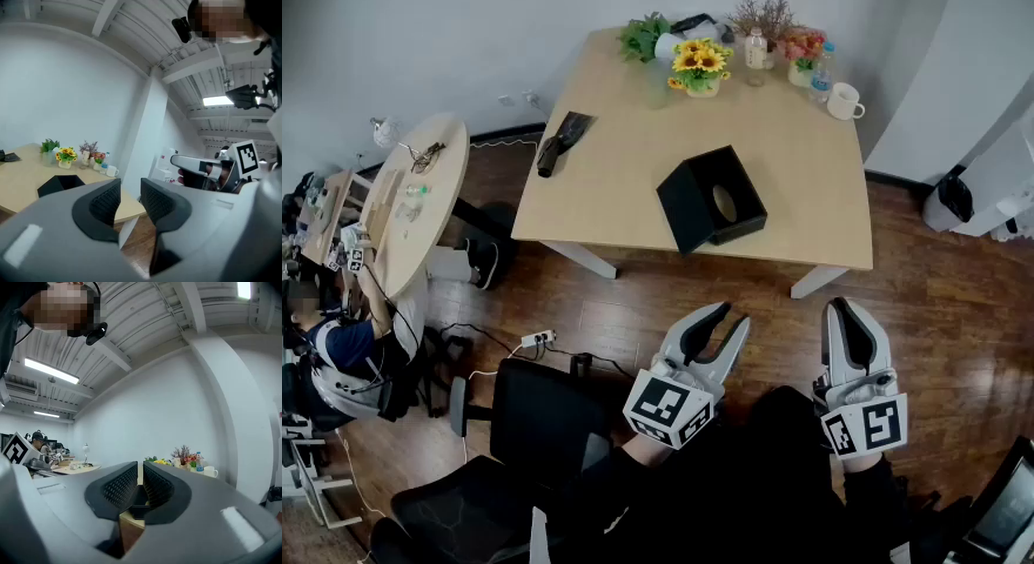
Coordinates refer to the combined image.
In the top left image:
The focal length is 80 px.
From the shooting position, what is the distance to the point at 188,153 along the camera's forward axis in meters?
3.25

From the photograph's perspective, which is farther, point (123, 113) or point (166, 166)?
point (166, 166)

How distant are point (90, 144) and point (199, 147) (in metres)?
5.07

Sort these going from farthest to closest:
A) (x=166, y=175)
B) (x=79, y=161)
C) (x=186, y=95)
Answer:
1. (x=186, y=95)
2. (x=166, y=175)
3. (x=79, y=161)

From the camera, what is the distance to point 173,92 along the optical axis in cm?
208.0

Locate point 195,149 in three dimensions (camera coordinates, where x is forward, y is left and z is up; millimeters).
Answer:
(3847, -2756, -399)

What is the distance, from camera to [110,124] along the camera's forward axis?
123.1 cm

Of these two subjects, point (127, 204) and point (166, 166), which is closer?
point (127, 204)

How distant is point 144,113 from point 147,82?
758mm

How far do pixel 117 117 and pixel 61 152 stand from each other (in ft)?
3.16

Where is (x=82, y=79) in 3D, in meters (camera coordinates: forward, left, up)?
(0.857, 0.810, 0.894)

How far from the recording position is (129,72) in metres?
1.29

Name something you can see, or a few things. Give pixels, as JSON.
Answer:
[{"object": "box", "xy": [60, 184]}]

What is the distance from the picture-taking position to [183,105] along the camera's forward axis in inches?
98.98

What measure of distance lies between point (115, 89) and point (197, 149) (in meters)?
4.61

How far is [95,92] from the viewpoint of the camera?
3.303 feet

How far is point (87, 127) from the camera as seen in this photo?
1029mm

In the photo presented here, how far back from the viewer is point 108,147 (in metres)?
1.27
